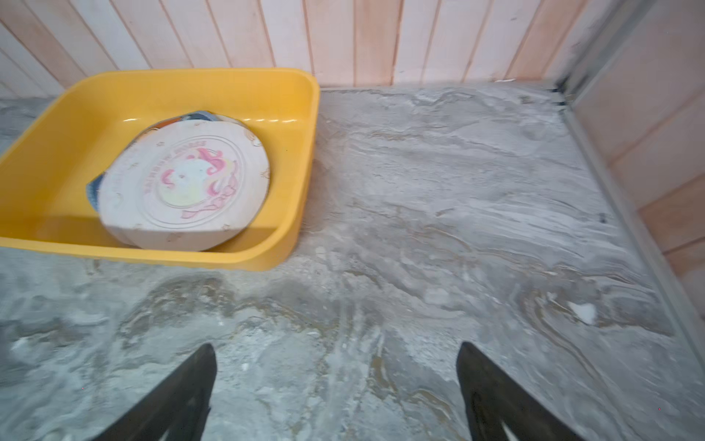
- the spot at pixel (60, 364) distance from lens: 243 mm
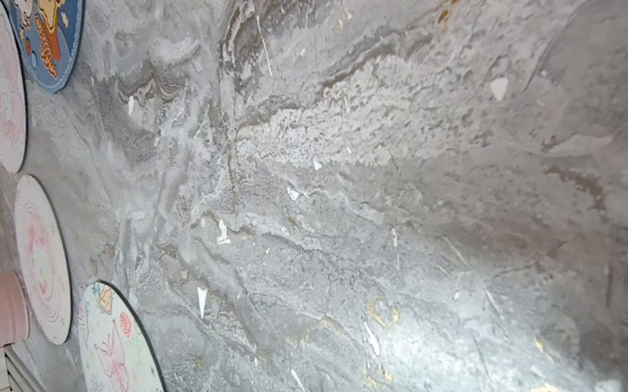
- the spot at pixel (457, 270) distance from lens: 124 mm
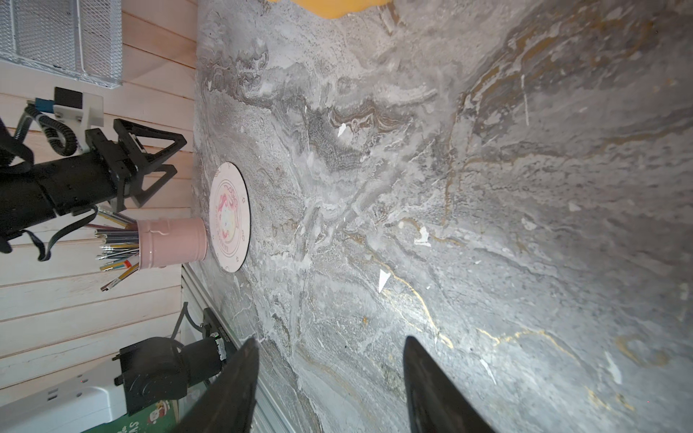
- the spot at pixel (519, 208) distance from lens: 136 mm
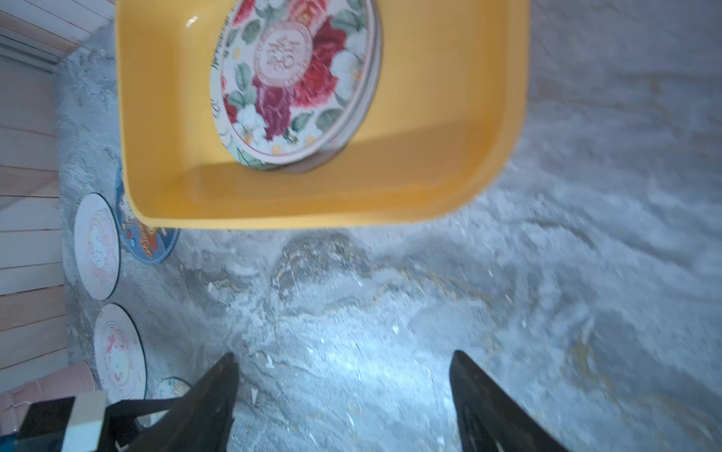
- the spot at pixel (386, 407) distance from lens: 226 mm
